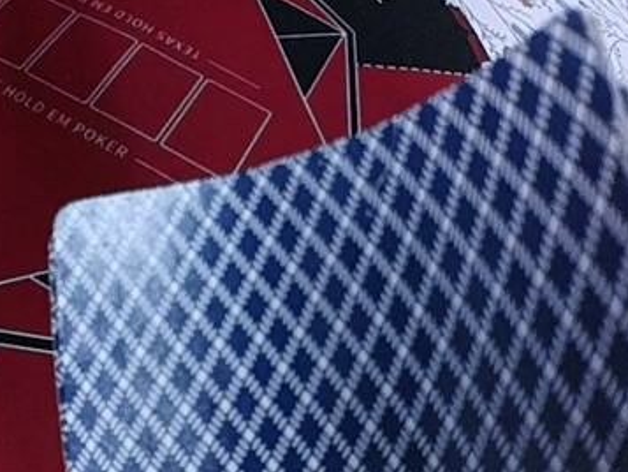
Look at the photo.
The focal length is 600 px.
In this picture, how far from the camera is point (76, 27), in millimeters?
Around 264 mm.
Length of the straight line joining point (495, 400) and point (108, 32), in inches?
About 10.8 in apart.
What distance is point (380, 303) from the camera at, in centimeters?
Close to 5.2 cm.
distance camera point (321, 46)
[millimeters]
Point (321, 46) sits about 310 mm away.
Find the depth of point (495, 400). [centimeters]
Estimated at 4.4 cm.
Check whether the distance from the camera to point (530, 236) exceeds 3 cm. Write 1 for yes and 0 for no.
1
